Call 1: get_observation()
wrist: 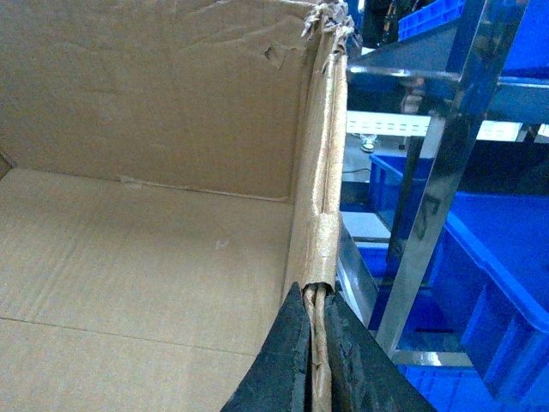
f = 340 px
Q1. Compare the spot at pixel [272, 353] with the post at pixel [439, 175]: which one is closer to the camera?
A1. The spot at pixel [272, 353]

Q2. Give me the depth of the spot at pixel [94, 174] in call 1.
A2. About 33.9 cm

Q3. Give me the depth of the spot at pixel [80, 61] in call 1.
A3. About 23.5 cm

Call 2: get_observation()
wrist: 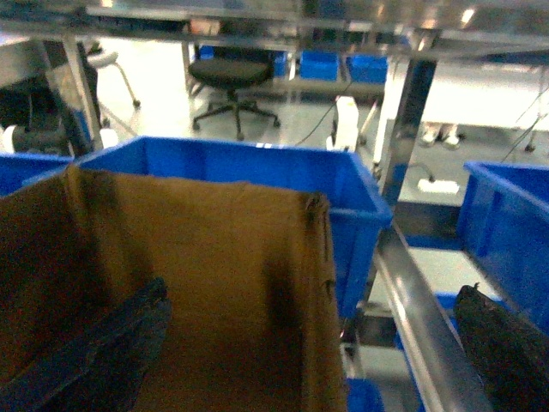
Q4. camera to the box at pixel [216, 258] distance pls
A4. About 40.7 cm

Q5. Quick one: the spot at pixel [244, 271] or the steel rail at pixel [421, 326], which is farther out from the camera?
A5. The steel rail at pixel [421, 326]

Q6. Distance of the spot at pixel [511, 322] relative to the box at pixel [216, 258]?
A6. About 35.5 cm

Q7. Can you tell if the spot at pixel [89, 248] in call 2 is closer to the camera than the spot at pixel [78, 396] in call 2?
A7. No

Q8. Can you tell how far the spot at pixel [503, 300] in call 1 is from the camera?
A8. About 43.5 cm

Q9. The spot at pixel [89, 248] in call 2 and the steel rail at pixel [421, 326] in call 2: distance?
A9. About 46.1 cm

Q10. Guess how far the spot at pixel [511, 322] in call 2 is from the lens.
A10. About 7.8 cm

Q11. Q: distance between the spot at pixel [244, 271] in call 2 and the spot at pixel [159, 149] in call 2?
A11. About 41.4 cm

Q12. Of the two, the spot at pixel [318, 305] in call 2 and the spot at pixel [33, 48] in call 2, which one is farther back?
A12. The spot at pixel [33, 48] in call 2

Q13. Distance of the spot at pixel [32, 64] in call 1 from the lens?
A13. About 24.2 cm

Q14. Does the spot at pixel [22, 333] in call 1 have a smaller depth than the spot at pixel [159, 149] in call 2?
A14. Yes

